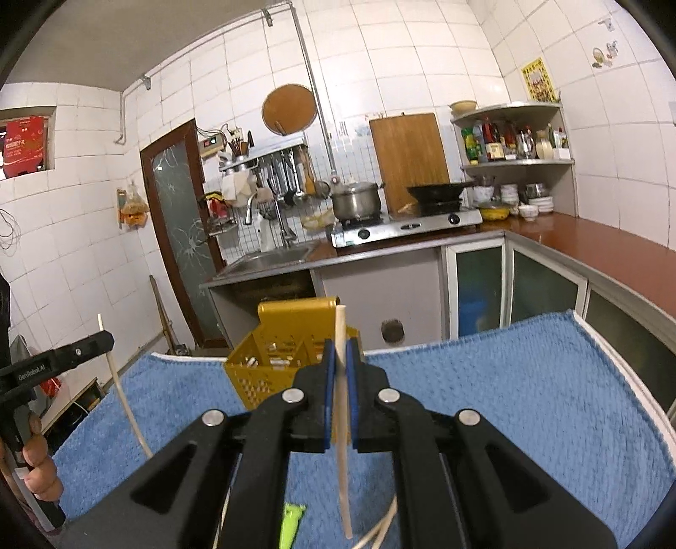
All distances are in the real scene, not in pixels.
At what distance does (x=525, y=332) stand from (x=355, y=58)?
1.789 m

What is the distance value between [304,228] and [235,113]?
986 mm

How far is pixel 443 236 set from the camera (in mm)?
1064

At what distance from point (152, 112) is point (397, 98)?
197.3 cm

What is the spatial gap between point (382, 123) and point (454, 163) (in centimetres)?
52.8

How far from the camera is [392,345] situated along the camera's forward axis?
52.27 inches

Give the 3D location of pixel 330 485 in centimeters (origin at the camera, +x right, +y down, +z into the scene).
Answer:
(-1.0, 23.0, 21.9)

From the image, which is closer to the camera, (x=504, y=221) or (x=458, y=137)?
(x=504, y=221)

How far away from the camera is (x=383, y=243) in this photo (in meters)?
1.132

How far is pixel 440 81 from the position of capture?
4.123 ft

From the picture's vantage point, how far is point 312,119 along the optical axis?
4.645 feet

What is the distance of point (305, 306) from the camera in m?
0.306

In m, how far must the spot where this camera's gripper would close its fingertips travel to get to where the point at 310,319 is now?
0.183

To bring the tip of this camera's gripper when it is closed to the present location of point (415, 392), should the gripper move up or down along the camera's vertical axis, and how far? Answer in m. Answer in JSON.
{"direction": "down", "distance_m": 0.128}

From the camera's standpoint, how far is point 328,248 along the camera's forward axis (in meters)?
1.317

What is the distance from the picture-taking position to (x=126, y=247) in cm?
167.0

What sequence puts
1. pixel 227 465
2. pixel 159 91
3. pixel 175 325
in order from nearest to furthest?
1. pixel 227 465
2. pixel 159 91
3. pixel 175 325

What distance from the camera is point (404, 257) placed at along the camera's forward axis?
114.2 centimetres

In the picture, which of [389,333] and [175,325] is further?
[175,325]

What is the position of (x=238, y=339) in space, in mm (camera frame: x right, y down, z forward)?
(-583, 360, 1410)

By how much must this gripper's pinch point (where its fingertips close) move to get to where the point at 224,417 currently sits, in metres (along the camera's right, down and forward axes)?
(-0.033, 0.003, -0.068)

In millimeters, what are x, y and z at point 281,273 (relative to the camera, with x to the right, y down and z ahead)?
(-280, -20, 1243)

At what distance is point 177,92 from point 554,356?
8.336ft

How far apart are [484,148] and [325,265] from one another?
45.28 inches

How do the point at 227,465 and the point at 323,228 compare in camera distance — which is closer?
the point at 227,465

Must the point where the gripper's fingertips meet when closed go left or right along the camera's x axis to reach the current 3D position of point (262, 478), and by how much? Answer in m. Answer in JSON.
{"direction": "left", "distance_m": 0.018}

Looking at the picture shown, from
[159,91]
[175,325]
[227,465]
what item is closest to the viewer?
[227,465]
